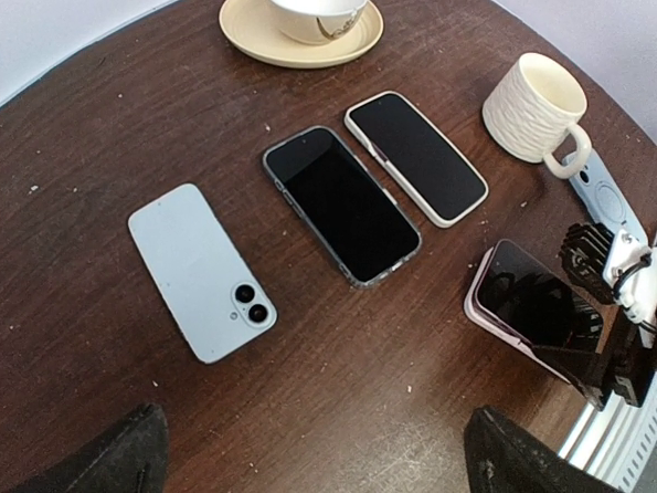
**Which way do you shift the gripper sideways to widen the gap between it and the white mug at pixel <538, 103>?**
left

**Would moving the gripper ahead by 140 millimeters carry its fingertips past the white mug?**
no

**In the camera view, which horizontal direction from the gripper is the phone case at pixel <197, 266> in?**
left

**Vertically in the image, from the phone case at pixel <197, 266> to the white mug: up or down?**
up

